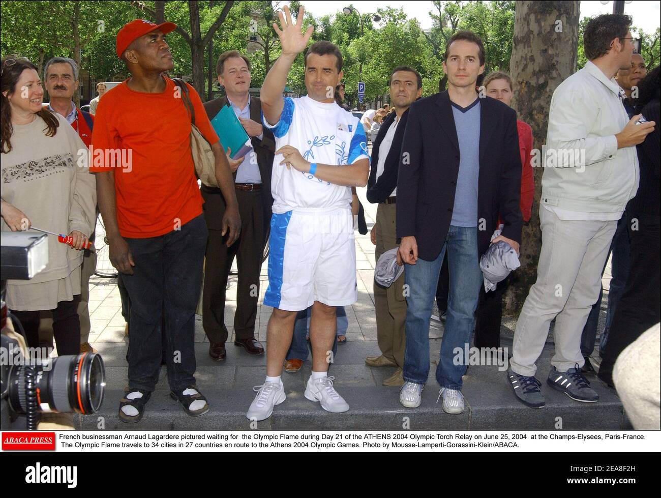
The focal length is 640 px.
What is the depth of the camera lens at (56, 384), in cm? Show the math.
Endpoints: (7, 385), (105, 385)
True size ≈ 32.2 cm
Size in the image = 105 − 7 = 98 px
Depth = focal length × true size ÷ size in the image = 640 × 32.2 ÷ 98 = 210.3 cm
